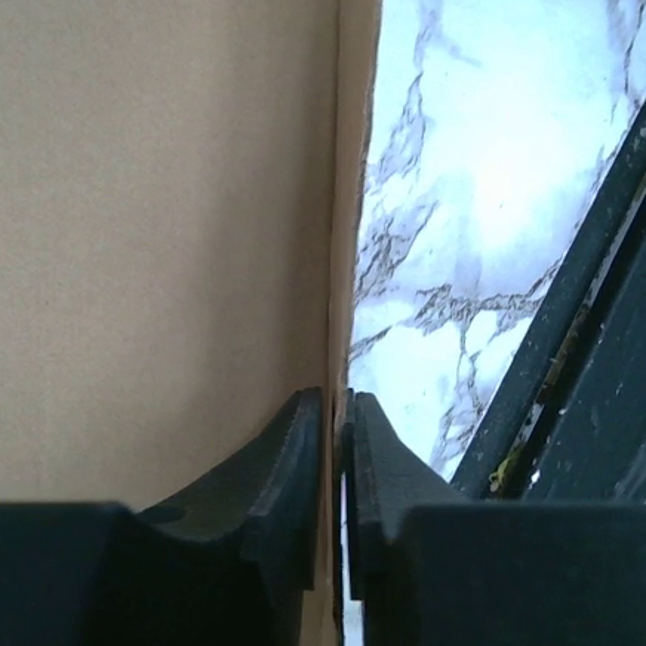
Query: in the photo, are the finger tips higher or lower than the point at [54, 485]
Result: higher
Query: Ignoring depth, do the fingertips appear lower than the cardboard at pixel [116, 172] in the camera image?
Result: yes
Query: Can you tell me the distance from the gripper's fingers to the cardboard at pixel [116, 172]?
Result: 0.084 meters
